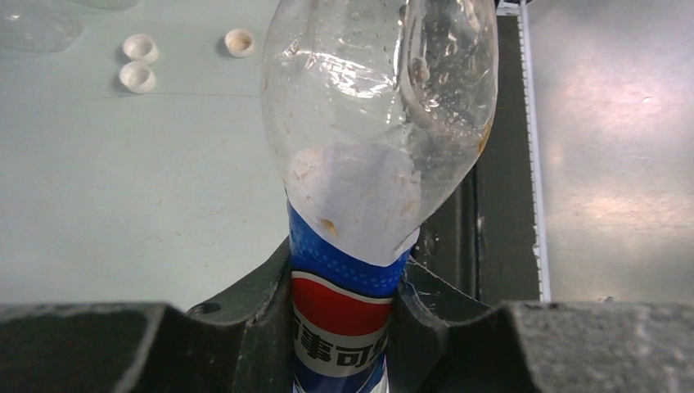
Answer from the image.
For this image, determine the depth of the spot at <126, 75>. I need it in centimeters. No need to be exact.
Close to 36 cm.
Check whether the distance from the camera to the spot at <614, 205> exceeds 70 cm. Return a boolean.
False
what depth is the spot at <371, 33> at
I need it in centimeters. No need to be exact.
7 cm.
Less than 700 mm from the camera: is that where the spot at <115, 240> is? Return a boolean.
True
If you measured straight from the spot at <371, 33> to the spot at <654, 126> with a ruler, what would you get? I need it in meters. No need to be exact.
Just about 0.46 m.
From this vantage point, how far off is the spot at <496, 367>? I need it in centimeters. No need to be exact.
Estimated at 3 cm.
